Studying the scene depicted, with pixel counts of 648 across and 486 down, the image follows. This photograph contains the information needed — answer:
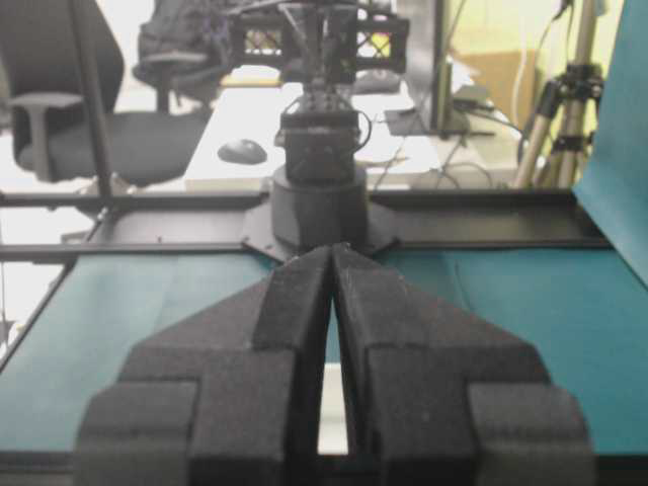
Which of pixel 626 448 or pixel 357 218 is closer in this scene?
pixel 626 448

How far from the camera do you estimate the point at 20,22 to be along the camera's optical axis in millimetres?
2118

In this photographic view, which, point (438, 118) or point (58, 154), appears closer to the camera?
point (438, 118)

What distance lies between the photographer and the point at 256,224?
0.927 metres

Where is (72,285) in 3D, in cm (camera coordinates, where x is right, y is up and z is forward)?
(-30.9, -4.0, 81.9)

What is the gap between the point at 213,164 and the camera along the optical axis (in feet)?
4.501

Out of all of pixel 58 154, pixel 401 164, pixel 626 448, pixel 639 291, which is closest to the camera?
pixel 626 448

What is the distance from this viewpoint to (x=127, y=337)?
0.716 meters

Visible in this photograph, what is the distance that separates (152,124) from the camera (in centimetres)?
243.1

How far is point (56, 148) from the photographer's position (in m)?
2.178

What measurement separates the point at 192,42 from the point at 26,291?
2.156 m

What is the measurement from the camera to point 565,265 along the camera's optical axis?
0.827m

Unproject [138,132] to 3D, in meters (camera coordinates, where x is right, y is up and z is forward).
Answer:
(-0.649, 0.432, 2.346)

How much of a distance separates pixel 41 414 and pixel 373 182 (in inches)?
30.11

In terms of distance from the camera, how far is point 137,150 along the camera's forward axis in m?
2.199

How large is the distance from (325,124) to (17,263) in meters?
0.485

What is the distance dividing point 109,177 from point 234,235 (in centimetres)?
26.4

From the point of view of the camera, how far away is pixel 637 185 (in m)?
0.831

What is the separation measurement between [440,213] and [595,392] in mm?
413

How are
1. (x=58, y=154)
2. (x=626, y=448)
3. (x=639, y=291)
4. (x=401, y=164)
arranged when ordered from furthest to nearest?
1. (x=58, y=154)
2. (x=401, y=164)
3. (x=639, y=291)
4. (x=626, y=448)

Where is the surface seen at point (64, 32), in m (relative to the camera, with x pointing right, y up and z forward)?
(-0.887, 0.764, 2.277)

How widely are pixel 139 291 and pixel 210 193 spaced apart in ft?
0.960

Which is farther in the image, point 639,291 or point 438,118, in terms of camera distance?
point 438,118
